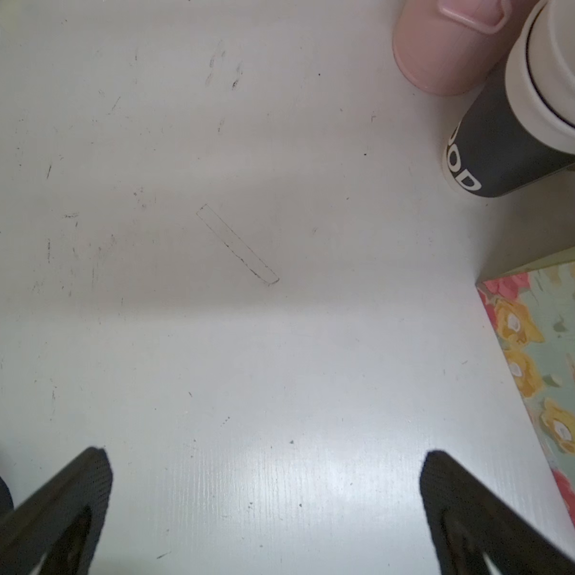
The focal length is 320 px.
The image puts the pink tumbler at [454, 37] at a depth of 23.2 cm.
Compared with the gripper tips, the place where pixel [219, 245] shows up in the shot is higher.
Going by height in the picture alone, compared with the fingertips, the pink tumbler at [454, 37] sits higher.
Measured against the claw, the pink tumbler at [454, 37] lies right.
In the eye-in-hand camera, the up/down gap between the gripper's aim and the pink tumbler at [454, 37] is 13.5 cm up.
